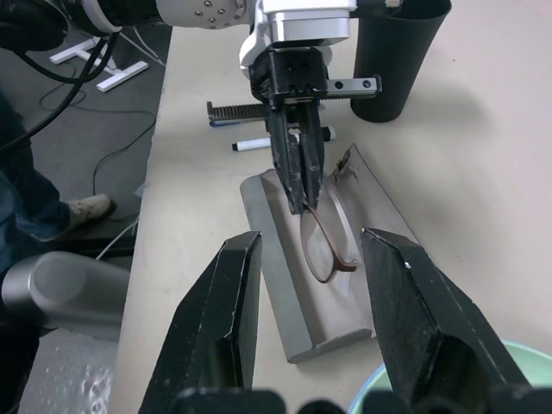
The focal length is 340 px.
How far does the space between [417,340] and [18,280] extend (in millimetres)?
420

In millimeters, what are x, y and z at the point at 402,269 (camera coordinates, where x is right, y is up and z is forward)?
(28, -13, 73)

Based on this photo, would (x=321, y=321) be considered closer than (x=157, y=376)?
No

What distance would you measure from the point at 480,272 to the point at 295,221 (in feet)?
0.48

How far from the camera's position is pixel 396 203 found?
0.967ft

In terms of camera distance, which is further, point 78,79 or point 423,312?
point 78,79

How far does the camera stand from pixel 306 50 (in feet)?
0.68

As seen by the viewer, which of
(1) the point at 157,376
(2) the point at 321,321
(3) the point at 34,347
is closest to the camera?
(1) the point at 157,376

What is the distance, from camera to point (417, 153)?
332mm

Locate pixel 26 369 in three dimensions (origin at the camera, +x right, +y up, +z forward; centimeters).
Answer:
(-25.3, -16.6, 34.8)

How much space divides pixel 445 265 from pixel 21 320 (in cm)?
41.5

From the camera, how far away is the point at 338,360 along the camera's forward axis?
22.3 cm

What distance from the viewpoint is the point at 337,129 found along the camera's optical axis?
1.164 feet

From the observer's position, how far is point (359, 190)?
0.29m

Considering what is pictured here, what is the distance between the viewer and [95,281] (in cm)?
42.0

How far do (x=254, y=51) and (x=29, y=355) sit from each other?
1.240 ft

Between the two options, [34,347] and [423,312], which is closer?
[423,312]

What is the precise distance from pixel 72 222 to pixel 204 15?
935 mm

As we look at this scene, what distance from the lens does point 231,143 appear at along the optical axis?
351 millimetres

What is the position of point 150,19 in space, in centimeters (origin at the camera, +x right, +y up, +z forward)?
(-9.7, 15.2, 27.0)

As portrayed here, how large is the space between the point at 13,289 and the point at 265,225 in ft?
0.93

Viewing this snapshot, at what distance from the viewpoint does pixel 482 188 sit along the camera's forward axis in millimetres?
305

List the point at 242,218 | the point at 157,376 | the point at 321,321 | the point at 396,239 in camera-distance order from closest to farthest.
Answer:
the point at 157,376, the point at 396,239, the point at 321,321, the point at 242,218
